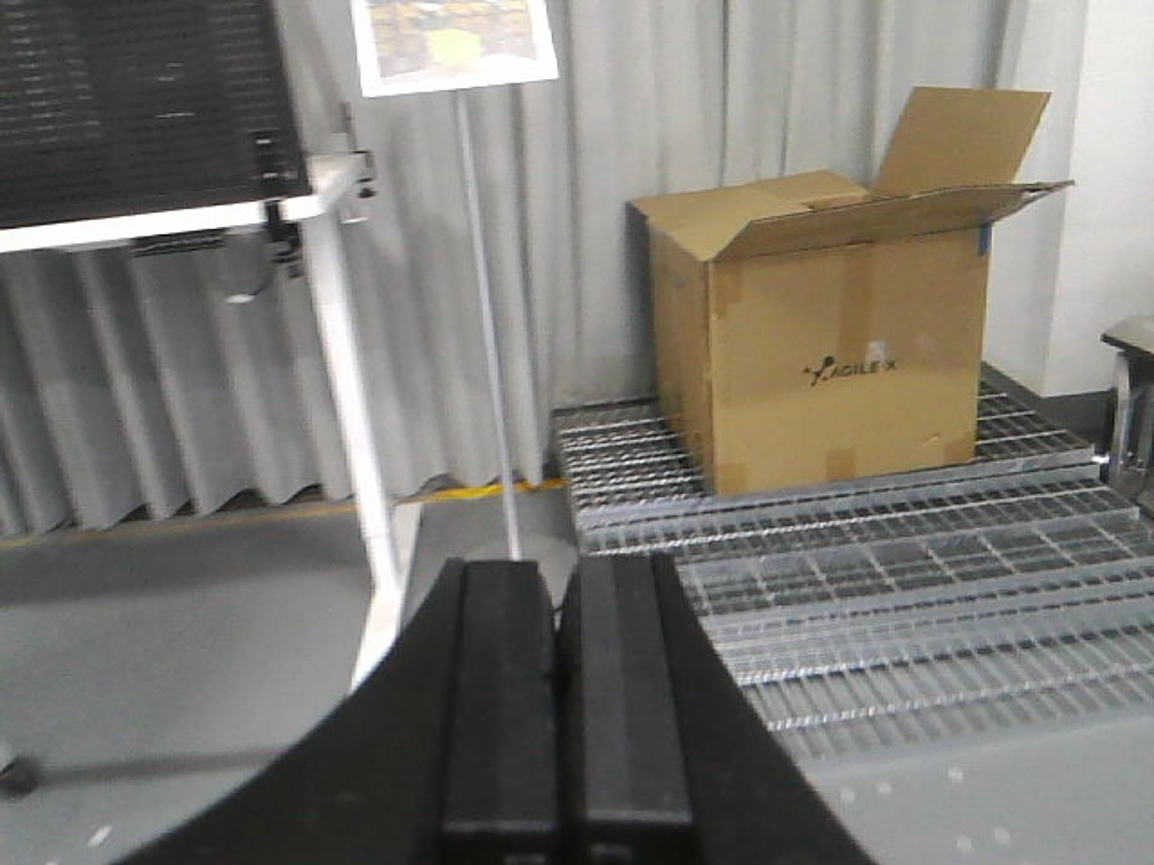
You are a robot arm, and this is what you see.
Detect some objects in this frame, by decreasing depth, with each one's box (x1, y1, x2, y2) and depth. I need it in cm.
1. gray curtain: [0, 0, 1046, 533]; 205.1 cm
2. open cardboard box: [633, 88, 1069, 496]; 154.1 cm
3. white metal desk: [0, 155, 404, 683]; 139.5 cm
4. white sign stand: [352, 0, 557, 560]; 139.0 cm
5. black mesh panel: [0, 0, 308, 227]; 121.4 cm

